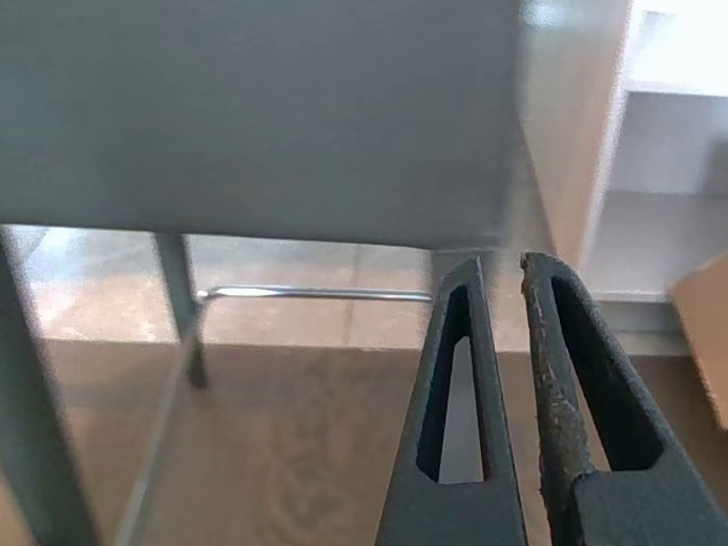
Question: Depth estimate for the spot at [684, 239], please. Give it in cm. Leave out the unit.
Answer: 110.9

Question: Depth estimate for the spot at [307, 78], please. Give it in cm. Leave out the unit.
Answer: 35.4

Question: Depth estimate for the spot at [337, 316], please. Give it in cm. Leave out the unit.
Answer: 116.7

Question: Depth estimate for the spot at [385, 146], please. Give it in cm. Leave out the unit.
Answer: 37.1

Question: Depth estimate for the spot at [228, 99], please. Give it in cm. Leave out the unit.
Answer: 36.6

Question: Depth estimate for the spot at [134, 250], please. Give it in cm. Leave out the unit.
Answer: 134.6

